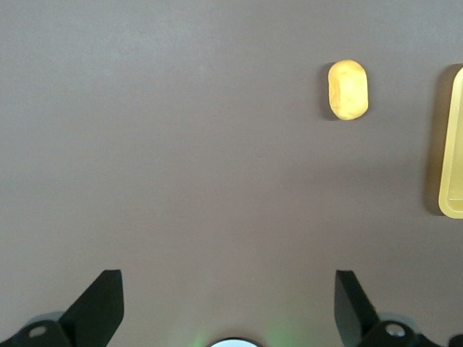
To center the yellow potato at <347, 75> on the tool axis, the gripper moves 15 centimetres to the right and 15 centimetres up.
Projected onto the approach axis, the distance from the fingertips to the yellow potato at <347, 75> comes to 38 centimetres.
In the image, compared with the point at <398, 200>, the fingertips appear lower.
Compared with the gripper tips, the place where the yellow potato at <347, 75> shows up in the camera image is higher.
